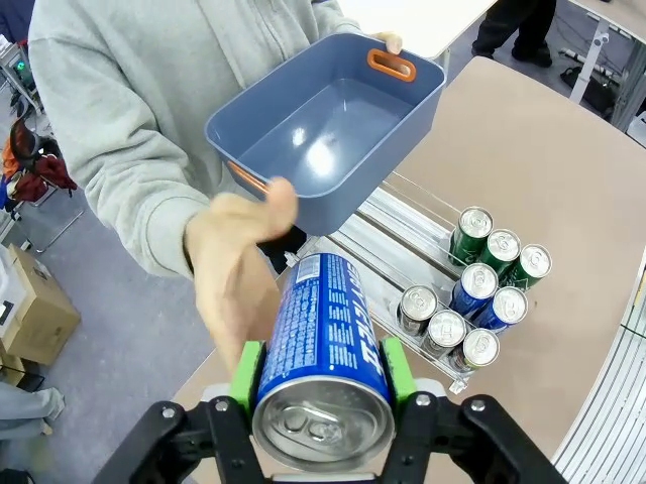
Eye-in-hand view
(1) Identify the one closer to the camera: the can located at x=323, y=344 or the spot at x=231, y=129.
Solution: Closer: the can located at x=323, y=344
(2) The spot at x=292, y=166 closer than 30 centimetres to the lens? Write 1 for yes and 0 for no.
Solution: 0
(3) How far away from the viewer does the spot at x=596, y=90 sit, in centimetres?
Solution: The depth is 182.8 centimetres.
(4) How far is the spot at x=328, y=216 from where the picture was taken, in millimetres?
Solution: The depth is 406 millimetres.
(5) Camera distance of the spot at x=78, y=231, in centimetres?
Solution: 198.0 centimetres.
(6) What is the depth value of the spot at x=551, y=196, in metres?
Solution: Roughly 0.648 metres from the viewpoint.
